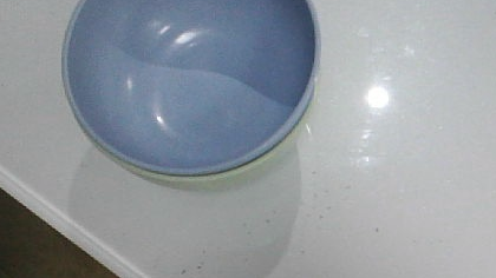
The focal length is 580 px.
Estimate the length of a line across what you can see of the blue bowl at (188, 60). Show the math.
Real span ≈ 12.9 cm
Edges: (63, 65), (314, 65)
Apparent span = 314 − 63 = 251 px
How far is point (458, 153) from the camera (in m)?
0.364
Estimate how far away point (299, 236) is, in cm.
34.2
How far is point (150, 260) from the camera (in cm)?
33.5
